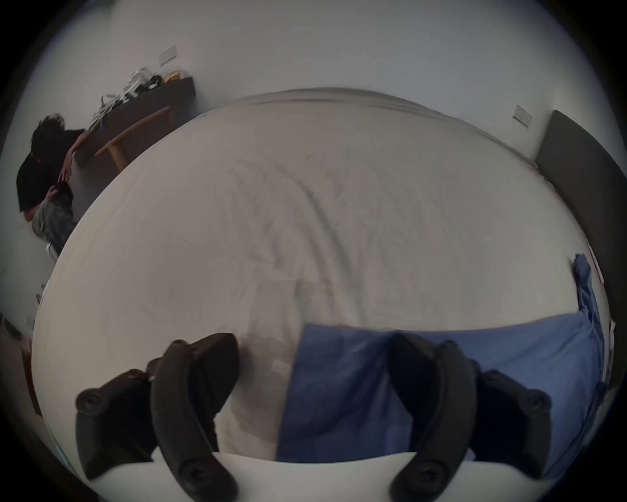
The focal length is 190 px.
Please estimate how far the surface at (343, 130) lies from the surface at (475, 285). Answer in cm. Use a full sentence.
The real-world distance between the surface at (343, 130) and the surface at (475, 285) is approximately 32.7 cm.
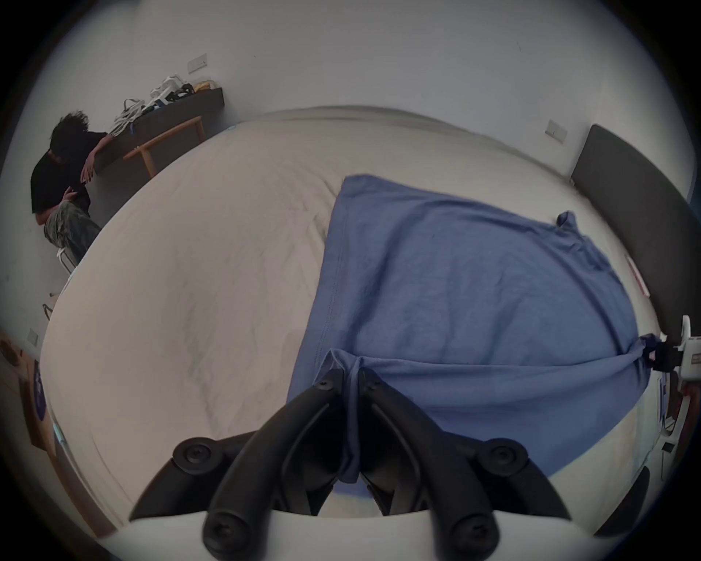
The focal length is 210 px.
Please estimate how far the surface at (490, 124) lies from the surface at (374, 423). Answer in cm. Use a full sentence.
The real-world distance between the surface at (490, 124) and the surface at (374, 423) is approximately 135.4 cm.
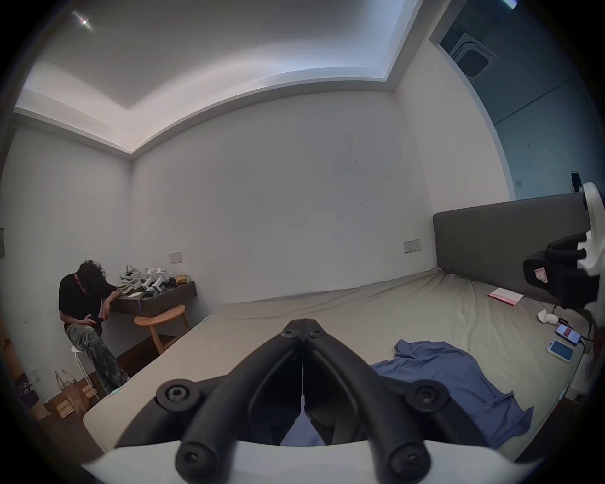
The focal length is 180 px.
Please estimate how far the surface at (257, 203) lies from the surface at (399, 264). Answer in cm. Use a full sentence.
The real-world distance between the surface at (257, 203) and the surface at (399, 264) is approximately 130.7 cm.
